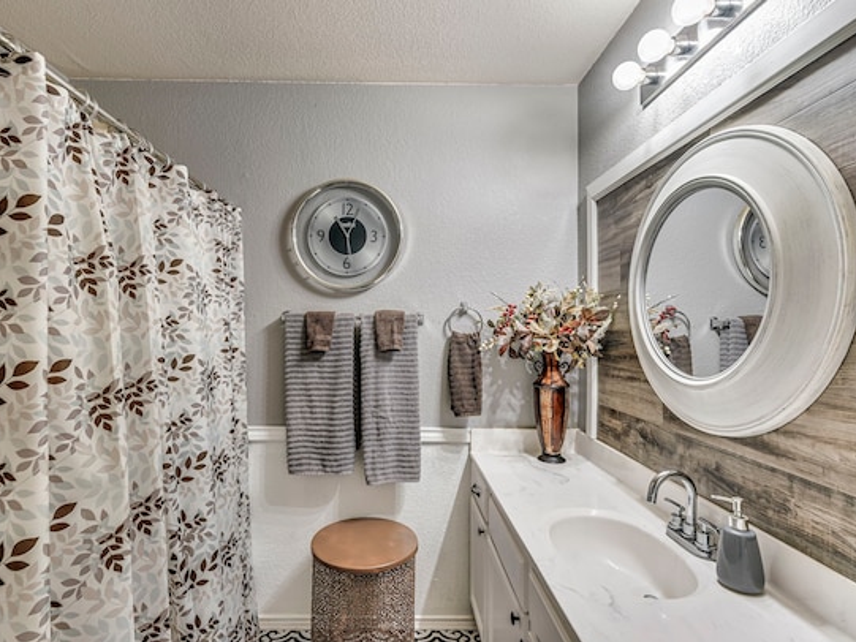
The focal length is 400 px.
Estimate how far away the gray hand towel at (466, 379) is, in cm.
177.8
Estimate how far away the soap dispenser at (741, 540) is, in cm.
85.2
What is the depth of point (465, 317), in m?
1.83
